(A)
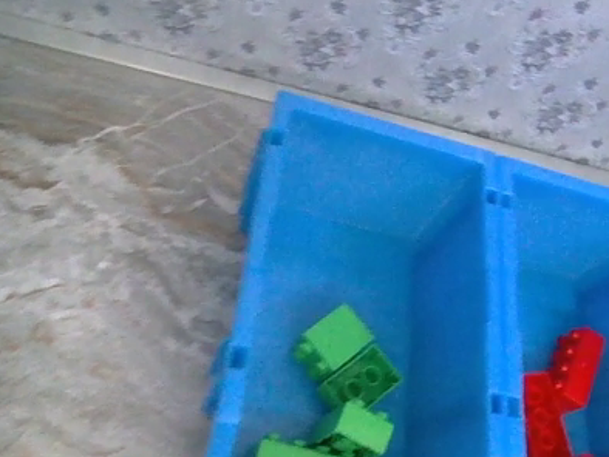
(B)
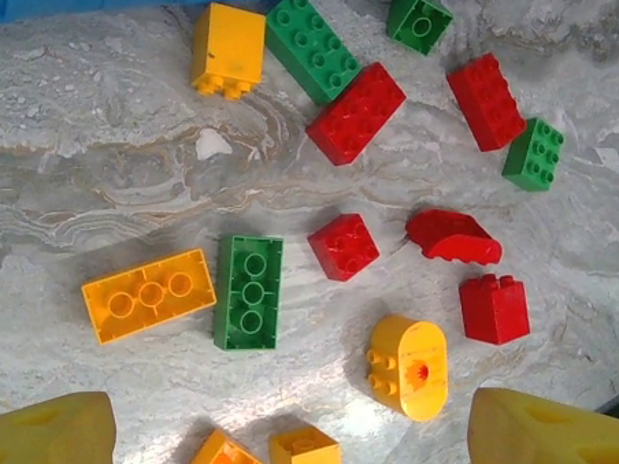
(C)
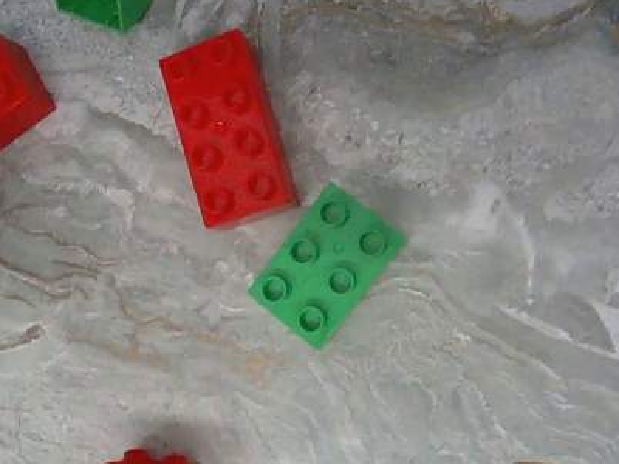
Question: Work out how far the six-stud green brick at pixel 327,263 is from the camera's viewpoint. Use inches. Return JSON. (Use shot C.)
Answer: {"value_in": 8.0}

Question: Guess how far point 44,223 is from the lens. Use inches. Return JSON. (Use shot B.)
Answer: {"value_in": 10.6}

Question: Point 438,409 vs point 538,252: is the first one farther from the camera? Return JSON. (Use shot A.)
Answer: {"value": false}

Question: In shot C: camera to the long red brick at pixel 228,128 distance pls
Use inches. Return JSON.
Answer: {"value_in": 8.3}

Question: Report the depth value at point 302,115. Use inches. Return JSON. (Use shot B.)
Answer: {"value_in": 13.4}

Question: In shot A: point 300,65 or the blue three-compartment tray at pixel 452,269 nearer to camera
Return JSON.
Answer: {"value": "blue three-compartment tray at pixel 452,269"}

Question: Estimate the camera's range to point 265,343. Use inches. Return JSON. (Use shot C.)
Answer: {"value_in": 8.8}

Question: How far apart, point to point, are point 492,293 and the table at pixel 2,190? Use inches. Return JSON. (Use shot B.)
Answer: {"value_in": 12.2}

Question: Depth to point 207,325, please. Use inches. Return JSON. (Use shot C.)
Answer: {"value_in": 9.0}

